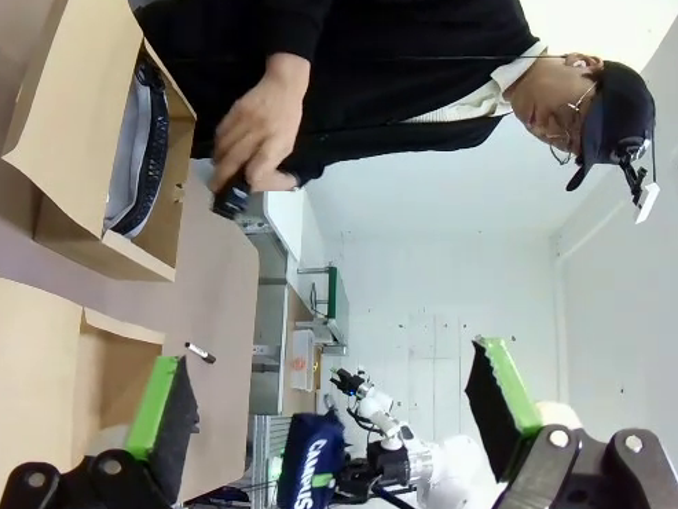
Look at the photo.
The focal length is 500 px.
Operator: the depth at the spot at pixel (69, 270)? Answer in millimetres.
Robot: 505
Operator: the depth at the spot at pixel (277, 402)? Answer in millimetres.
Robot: 2077
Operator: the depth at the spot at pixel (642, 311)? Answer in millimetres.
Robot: 2412
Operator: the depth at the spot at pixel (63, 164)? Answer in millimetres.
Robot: 347
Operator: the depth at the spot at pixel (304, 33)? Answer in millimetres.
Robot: 574
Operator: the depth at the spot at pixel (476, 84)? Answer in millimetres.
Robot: 738
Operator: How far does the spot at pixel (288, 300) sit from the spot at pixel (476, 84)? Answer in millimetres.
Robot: 1626
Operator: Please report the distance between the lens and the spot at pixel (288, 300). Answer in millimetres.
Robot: 2228
